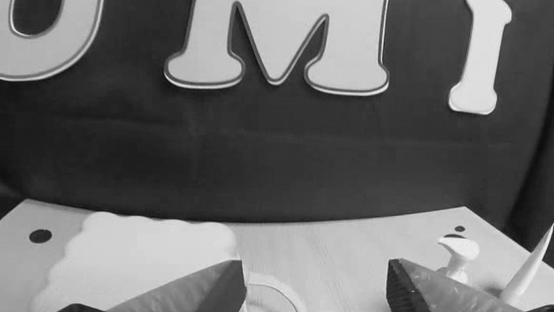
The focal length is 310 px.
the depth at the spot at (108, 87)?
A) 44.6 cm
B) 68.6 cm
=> A
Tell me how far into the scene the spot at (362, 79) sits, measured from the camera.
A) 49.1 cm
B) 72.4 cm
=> A
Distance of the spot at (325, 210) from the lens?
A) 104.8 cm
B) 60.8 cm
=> B
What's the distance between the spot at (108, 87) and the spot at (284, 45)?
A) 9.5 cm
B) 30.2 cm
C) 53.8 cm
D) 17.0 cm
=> B
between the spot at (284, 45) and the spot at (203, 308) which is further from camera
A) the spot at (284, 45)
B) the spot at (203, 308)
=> A
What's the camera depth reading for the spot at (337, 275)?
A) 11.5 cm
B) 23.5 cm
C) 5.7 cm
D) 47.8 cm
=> D
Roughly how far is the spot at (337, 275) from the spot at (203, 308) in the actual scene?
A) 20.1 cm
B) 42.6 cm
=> B
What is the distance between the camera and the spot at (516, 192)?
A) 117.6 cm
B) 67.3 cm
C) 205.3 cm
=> B
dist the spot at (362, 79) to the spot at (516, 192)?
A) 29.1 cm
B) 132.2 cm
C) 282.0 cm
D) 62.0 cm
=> D
